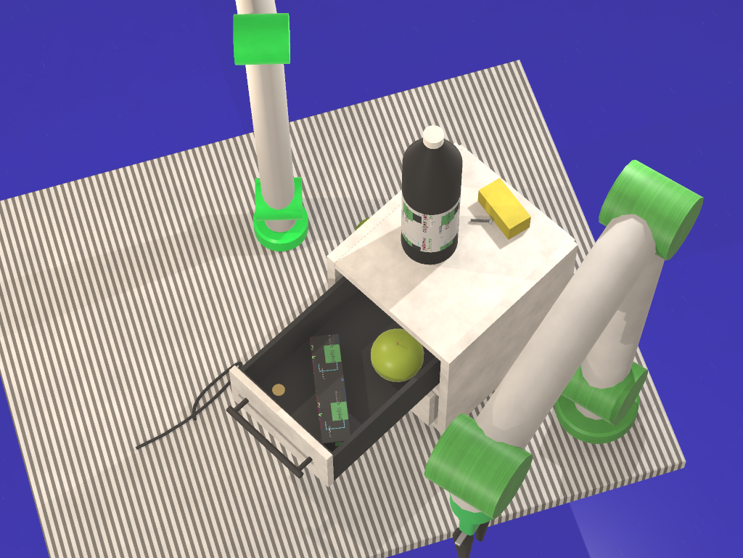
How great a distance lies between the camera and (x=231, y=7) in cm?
494.2

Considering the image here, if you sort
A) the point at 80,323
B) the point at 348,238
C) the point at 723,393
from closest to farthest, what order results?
the point at 348,238
the point at 80,323
the point at 723,393

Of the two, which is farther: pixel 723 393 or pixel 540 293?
pixel 723 393

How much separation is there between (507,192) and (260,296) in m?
0.497

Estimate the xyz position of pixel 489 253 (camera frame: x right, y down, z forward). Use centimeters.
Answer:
(18.2, -4.0, 356.9)

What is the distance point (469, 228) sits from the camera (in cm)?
358.9

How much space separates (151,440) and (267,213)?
0.414 meters

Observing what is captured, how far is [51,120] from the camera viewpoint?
481.1 centimetres

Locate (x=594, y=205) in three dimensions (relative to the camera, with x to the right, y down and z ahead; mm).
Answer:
(454, -148, 4712)

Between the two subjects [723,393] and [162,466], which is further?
[723,393]

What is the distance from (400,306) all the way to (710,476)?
1.141 m

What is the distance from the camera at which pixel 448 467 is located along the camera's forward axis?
123.03 inches

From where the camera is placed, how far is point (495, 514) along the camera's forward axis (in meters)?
3.140

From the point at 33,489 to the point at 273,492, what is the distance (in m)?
0.381

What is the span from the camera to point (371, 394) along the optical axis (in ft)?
11.785

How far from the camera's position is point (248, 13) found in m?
3.201

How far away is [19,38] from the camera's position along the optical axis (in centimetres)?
490.7
